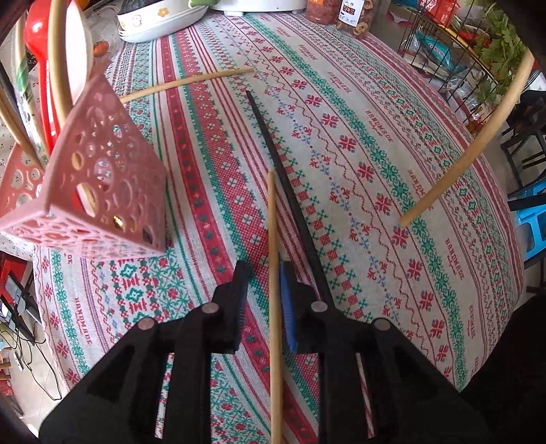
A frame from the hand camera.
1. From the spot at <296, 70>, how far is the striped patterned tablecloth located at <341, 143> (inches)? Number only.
4.4
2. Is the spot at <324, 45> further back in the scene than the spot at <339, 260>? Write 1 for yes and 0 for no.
1
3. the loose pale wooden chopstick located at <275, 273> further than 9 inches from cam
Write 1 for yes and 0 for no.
0
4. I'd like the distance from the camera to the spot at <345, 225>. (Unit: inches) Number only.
5.4
